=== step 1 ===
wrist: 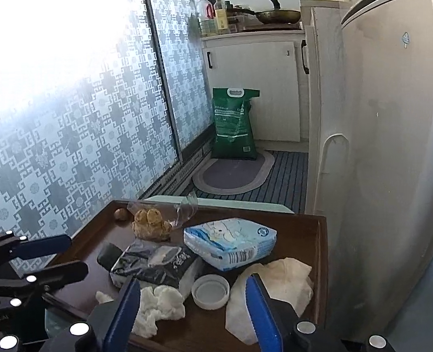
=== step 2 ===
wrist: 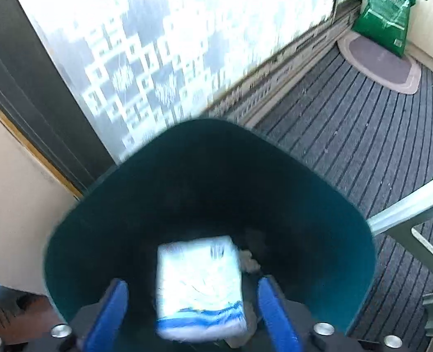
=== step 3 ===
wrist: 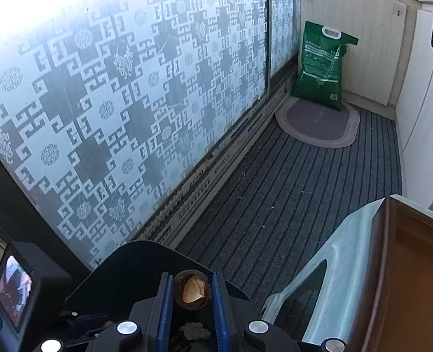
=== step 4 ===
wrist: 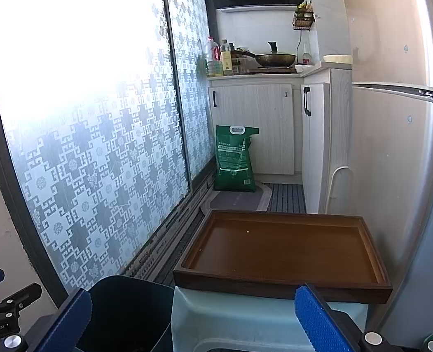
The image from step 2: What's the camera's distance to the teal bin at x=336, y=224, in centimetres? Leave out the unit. 20.8
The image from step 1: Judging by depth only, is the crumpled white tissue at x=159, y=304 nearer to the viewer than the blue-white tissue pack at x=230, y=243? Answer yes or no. yes
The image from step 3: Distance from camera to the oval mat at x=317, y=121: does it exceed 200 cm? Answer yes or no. no
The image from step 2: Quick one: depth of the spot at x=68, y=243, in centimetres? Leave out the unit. 18.7
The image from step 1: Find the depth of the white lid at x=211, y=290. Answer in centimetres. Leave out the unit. 19.1
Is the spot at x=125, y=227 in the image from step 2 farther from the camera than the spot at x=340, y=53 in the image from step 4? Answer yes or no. no
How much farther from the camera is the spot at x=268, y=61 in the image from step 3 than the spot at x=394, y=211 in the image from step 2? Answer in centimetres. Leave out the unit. 65.2
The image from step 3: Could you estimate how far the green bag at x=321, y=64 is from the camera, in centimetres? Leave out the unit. 108.6
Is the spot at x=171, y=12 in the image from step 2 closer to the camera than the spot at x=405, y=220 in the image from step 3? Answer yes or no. no
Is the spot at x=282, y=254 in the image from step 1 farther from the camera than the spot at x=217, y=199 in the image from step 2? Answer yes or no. no
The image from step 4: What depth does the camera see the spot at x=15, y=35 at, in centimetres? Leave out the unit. 34.7
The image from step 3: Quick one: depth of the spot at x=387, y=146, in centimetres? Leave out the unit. 95.5
